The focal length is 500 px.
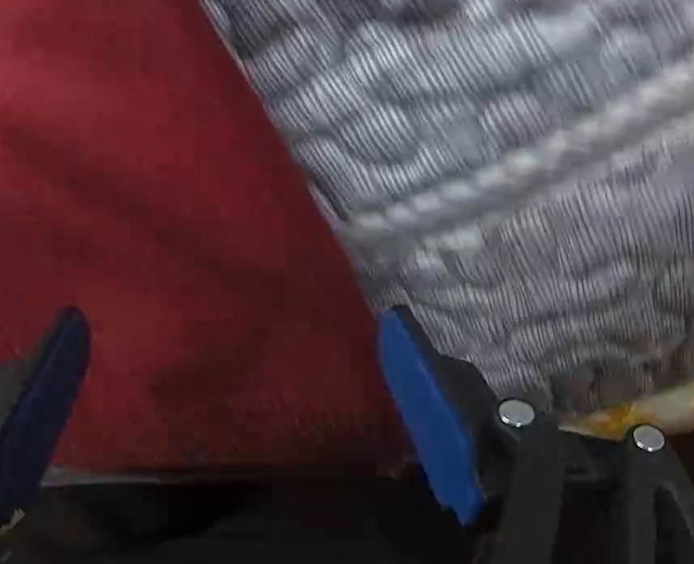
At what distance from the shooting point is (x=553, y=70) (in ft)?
0.352

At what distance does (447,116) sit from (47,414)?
0.391 feet

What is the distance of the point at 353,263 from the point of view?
0.172m

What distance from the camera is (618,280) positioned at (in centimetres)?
13.7

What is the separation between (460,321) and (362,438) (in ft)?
0.232

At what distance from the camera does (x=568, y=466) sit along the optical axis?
3.15 inches

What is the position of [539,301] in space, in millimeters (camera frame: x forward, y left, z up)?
(152, -62, -8)

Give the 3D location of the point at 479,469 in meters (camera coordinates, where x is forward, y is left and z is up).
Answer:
(0.080, -0.024, -0.032)

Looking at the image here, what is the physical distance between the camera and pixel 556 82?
0.109 meters

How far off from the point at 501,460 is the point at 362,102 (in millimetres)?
97

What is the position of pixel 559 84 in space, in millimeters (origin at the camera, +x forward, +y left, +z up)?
(109, -55, 45)

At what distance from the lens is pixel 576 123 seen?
0.374 ft

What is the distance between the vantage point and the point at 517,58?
109mm

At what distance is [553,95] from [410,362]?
7.3cm

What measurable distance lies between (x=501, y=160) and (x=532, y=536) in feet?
0.317

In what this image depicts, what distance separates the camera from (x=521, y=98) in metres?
0.116

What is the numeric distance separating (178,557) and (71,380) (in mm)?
220

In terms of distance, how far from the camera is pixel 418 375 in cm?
10.4
